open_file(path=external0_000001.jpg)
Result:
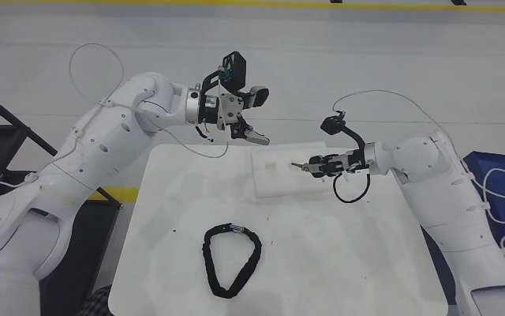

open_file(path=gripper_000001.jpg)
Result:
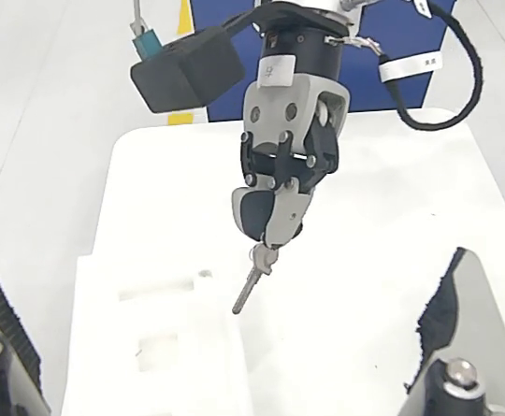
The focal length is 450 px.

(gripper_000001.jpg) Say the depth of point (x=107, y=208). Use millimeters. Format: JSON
{"estimate_mm": 681}
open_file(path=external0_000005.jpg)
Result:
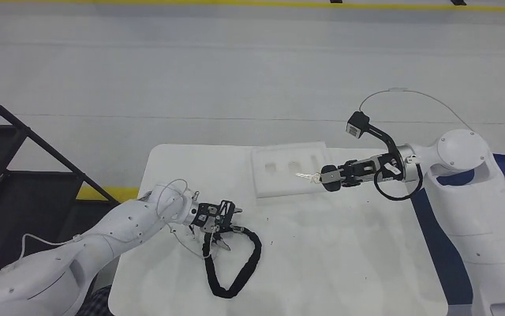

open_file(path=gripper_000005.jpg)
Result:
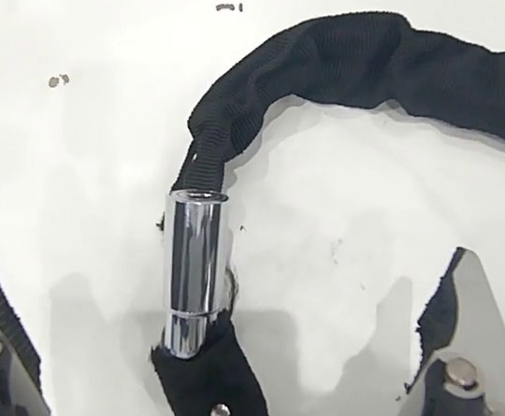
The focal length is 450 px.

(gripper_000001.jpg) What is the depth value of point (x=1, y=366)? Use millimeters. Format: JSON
{"estimate_mm": 78}
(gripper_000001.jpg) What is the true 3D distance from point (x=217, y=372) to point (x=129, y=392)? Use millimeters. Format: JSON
{"estimate_mm": 100}
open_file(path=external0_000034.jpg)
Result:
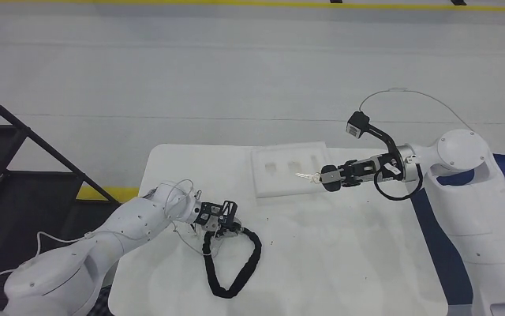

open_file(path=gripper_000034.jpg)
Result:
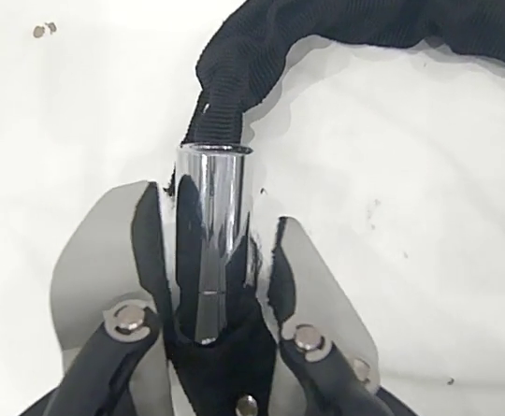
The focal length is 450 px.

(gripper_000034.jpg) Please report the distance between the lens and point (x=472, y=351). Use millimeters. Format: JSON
{"estimate_mm": 131}
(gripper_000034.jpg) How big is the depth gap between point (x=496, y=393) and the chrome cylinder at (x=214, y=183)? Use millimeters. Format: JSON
{"estimate_mm": 25}
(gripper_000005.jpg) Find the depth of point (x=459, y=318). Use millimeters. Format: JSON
{"estimate_mm": 99}
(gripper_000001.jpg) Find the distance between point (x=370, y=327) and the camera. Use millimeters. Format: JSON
{"estimate_mm": 549}
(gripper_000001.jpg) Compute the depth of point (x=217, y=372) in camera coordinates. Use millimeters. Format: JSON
{"estimate_mm": 488}
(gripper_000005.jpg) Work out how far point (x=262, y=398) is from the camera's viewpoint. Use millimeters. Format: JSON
{"estimate_mm": 140}
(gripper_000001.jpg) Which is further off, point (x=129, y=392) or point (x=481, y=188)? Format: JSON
{"estimate": "point (x=481, y=188)"}
